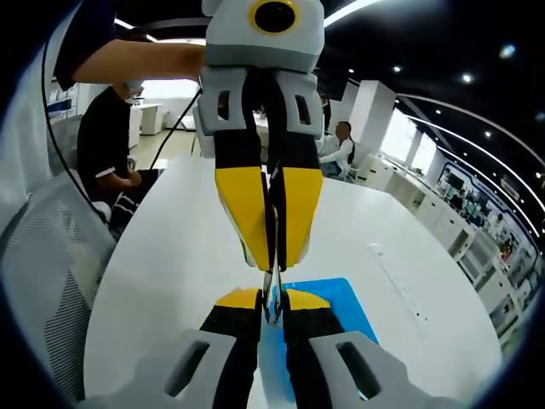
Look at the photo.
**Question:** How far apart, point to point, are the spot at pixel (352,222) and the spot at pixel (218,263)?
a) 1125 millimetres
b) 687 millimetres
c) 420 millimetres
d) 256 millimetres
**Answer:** c) 420 millimetres

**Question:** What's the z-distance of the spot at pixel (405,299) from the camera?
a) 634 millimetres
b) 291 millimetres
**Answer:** b) 291 millimetres

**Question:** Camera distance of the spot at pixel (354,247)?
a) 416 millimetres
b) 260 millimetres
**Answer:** a) 416 millimetres

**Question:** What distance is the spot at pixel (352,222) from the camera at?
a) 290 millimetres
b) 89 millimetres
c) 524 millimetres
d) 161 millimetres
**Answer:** c) 524 millimetres

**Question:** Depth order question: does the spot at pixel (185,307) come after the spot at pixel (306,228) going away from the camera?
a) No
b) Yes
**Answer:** b) Yes

